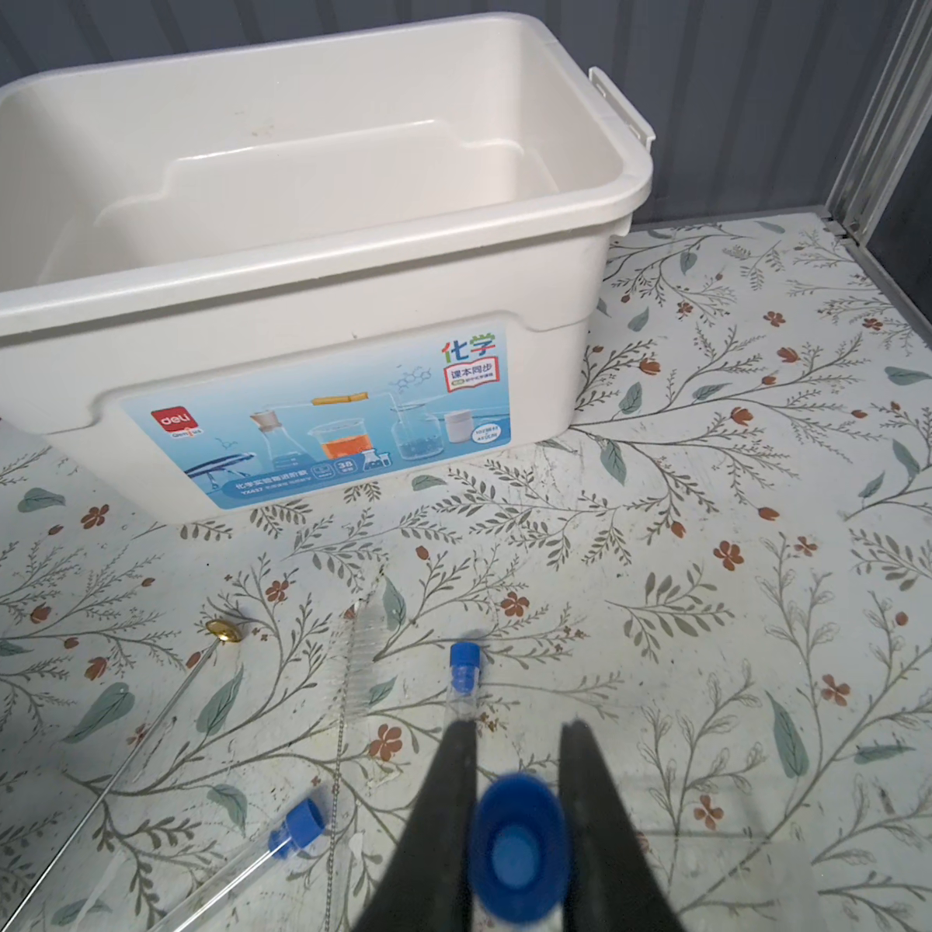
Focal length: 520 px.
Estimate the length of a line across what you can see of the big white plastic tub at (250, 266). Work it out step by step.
True size: about 25.9 cm
Opposite edges: (204, 54), (264, 501)
Size in the image = sqrt((264 - 204)^2 + (501 - 54)^2) = 451 px
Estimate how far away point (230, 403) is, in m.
0.25
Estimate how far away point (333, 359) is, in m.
0.25
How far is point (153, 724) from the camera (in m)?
0.27
